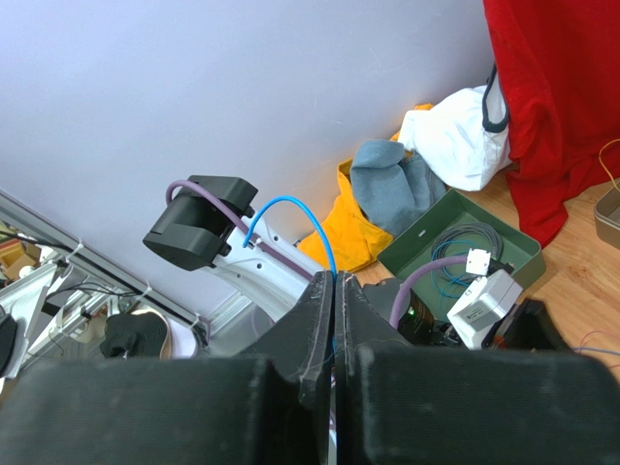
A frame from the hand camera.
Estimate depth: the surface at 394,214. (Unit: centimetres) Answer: 74.4
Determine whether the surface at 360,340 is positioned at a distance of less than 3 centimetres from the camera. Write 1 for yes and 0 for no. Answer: 0
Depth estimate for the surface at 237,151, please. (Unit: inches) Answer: 31.5
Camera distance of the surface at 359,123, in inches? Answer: 33.9
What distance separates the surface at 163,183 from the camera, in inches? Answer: 30.6
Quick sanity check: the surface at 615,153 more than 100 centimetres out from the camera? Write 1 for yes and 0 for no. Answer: 0
